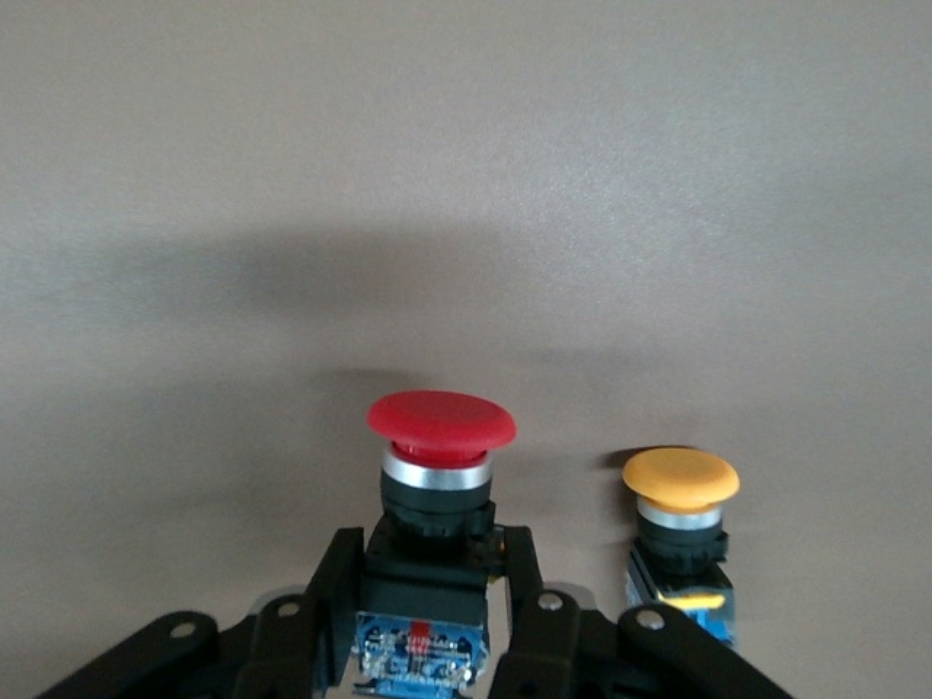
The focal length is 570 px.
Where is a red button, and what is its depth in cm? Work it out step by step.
Pixel: (434, 428)
Endpoints: (373, 429), (516, 429)
Span in pixels = 516 - 373 = 143 px
Real span: about 3.6 cm
Depth = focal length * real span / span in pixels = 570 * 3.6 / 143 = 14.3 cm
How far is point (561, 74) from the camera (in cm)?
19.1
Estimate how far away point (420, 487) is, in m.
0.136
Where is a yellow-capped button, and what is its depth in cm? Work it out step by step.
Pixel: (685, 481)
Endpoints: (625, 480), (739, 480)
Span in pixels = 739 - 625 = 114 px
Real span: about 3.7 cm
Depth = focal length * real span / span in pixels = 570 * 3.7 / 114 = 18.5 cm
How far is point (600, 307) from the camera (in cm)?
20.7
